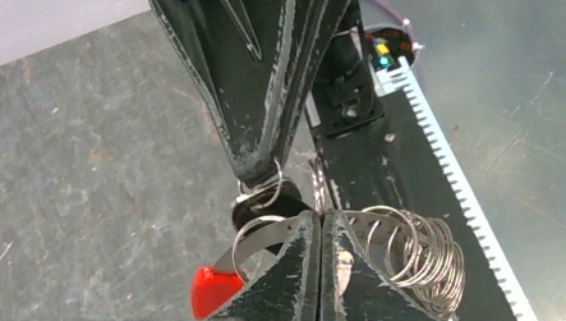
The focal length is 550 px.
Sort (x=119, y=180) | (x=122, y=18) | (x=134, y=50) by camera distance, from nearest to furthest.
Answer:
1. (x=119, y=180)
2. (x=134, y=50)
3. (x=122, y=18)

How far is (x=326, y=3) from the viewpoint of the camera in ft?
0.58

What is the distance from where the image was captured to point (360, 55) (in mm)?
652

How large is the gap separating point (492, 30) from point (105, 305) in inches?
20.53

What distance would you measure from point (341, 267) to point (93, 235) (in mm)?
575

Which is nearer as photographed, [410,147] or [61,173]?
[410,147]

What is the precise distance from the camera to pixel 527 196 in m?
0.50

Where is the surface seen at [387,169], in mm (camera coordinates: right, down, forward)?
(108, 9, 560)

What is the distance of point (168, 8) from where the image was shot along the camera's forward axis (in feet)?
0.63

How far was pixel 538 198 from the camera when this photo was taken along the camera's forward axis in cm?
49.3

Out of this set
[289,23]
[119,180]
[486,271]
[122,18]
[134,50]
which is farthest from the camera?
[122,18]

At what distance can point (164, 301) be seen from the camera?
0.56 m

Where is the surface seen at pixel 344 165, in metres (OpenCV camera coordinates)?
(0.066, 0.005, 0.581)

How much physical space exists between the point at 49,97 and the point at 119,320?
1.258 feet

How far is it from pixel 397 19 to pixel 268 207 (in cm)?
56.0

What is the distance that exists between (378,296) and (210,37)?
0.13 m

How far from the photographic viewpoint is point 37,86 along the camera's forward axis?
2.699 ft

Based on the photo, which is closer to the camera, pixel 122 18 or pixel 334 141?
pixel 334 141

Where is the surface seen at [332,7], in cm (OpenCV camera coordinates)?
(1.7, -5.0, 17.9)

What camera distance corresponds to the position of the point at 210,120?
680mm

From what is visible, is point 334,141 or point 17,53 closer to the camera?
point 334,141

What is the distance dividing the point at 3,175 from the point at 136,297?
0.952 ft

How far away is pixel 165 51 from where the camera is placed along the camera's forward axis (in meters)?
0.78
